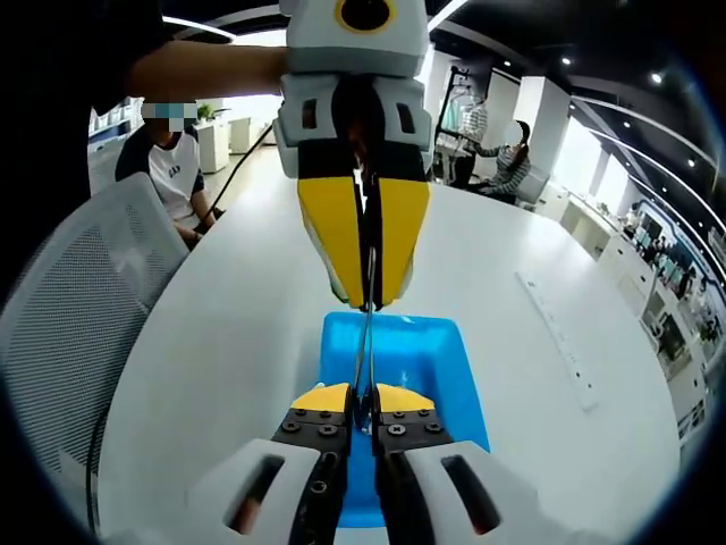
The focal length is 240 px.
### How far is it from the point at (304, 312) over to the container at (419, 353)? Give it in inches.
Approximately 5.2 inches.

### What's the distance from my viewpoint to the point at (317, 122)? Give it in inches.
It's 3.5 inches away.

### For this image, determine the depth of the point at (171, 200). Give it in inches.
Around 26.0 inches.

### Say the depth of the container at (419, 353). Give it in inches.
9.2 inches.

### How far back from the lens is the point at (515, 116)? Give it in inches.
113.4 inches.

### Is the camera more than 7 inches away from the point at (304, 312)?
yes

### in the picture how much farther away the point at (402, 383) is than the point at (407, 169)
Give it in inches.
4.9 inches more distance.

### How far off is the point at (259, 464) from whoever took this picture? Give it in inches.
About 1.8 inches.

